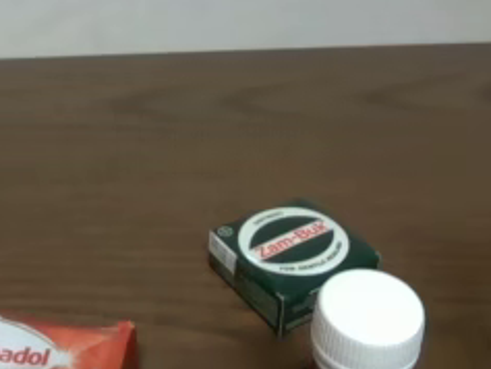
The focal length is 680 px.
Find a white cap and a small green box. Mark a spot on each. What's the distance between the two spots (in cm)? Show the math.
White cap: pixel (367, 326), depth: about 18.1 cm
Small green box: pixel (284, 247), depth: about 34.3 cm
Offset across the image: about 0.5 cm
Depth offset = 34.3 - 18.1 = 16.2 cm
Distance = sqrt(offset across the image^2 + depth offset^2) = sqrt(0.5^2 + 16.2^2) = 16.2 cm
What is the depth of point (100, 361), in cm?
27.1
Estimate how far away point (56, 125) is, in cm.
52.0
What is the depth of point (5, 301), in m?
0.356
